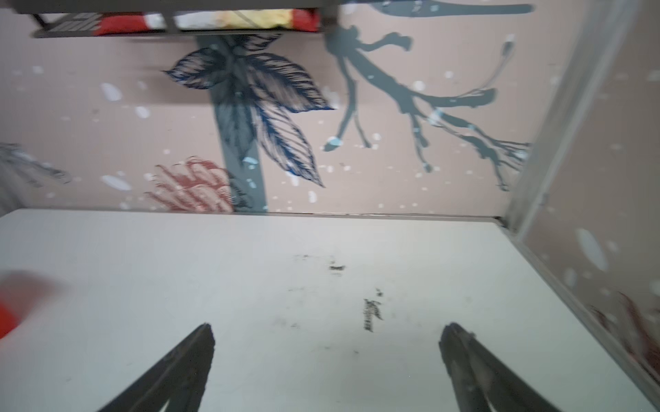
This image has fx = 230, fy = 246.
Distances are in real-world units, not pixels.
The straight-line distance between the point at (243, 43) and the point at (208, 266) is 379 millimetres.
In this image, the point at (431, 225) is behind the point at (496, 293) by roughly 139 millimetres.
The distance from the camera to the point at (267, 213) is 564 millimetres.
The distance between the lens and the point at (208, 266) is 402 millimetres.
The camera sees the point at (243, 43) at a depth of 420 millimetres.
The point at (567, 49) has a depth from the camera of 379 millimetres.
